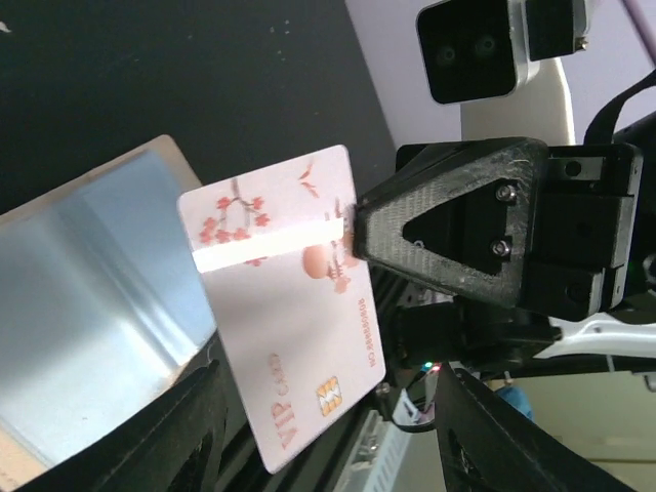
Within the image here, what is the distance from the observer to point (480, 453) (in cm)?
6.9

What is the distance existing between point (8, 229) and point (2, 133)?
0.136 feet

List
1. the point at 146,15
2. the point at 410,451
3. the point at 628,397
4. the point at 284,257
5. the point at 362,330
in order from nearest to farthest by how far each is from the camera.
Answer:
the point at 284,257 → the point at 362,330 → the point at 146,15 → the point at 410,451 → the point at 628,397

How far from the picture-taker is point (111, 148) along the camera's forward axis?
0.20 metres

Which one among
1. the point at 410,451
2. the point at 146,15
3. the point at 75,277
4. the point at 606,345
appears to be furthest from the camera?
the point at 410,451

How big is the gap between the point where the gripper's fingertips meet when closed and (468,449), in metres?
0.03

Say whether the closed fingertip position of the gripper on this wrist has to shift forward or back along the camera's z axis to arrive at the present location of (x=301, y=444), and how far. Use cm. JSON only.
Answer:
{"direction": "forward", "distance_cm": 2.6}

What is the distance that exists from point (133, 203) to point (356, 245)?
0.419 feet

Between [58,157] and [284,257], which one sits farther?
[58,157]

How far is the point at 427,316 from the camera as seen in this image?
0.41 meters

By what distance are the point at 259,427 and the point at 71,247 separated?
118mm

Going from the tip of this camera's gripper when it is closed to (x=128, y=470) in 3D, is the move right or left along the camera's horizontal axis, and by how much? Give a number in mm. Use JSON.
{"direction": "left", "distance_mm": 27}

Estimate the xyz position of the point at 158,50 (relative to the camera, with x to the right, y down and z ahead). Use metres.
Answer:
(-0.105, -0.122, 0.245)

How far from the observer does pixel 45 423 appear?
0.15m

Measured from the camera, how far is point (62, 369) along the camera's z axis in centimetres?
15.6

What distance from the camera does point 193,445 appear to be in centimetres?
7.5

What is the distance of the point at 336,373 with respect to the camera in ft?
0.42

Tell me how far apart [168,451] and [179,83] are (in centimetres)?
24.6

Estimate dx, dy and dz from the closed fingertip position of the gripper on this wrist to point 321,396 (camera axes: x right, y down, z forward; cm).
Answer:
(-0.3, 1.2, 2.9)

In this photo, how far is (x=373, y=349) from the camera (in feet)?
0.46

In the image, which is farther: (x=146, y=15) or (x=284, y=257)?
(x=146, y=15)

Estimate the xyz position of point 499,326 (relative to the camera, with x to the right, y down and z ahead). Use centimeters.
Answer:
(15.3, 6.9, 35.9)

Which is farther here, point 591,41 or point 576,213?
point 591,41

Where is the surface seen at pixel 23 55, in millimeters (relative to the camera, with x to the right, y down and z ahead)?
(-135, -86, 176)

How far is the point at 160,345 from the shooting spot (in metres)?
0.19

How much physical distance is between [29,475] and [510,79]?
23.4cm

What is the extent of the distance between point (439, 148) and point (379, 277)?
307 mm
